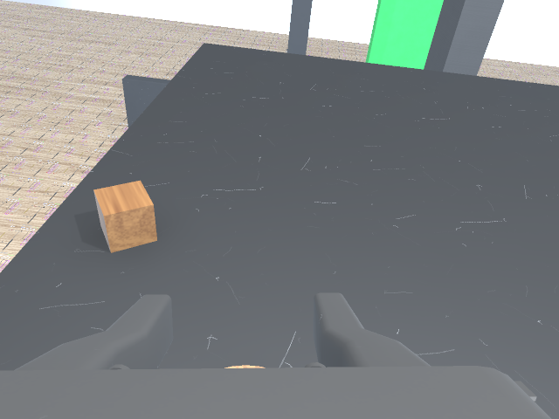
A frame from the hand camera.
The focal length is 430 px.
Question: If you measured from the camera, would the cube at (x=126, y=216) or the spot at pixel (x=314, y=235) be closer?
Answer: The cube at (x=126, y=216) is in front.

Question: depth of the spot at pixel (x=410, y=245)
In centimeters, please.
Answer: Maybe 35.4 centimeters.

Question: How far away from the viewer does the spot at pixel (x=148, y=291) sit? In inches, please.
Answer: I'd say 11.4 inches.

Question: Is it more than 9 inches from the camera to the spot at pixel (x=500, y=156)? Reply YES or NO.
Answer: YES

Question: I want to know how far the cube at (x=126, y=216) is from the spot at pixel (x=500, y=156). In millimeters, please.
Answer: 424 millimeters or so.

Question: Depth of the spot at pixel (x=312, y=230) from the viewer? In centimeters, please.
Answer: Depth: 36.0 centimeters.

